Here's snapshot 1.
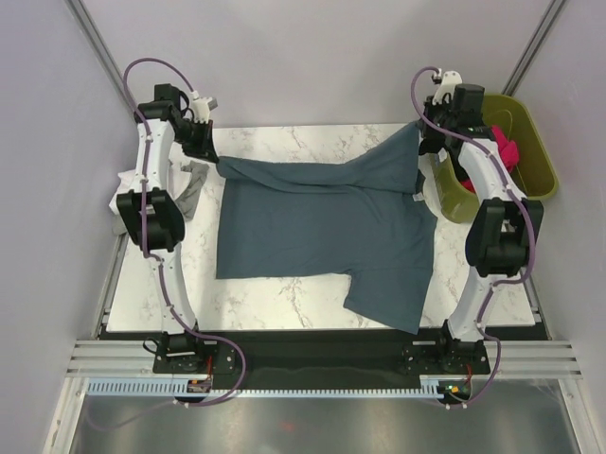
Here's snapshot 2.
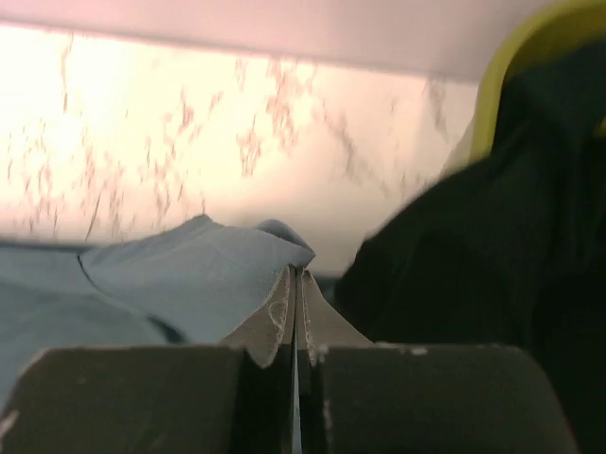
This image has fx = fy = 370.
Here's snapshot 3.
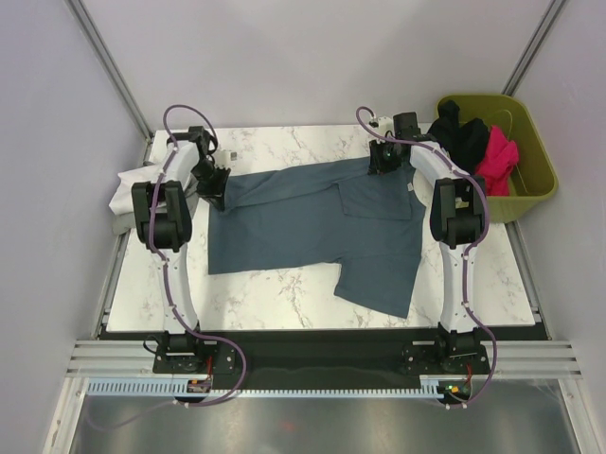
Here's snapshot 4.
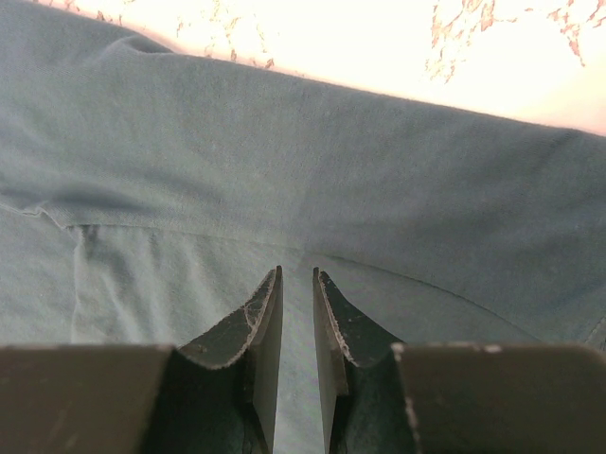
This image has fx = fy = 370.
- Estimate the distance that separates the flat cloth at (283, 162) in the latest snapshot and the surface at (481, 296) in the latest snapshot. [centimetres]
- about 10.3 centimetres
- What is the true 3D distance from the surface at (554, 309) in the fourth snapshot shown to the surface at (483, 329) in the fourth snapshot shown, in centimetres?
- about 2.9 centimetres
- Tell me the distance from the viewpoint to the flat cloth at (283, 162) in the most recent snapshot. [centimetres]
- about 16.5 centimetres
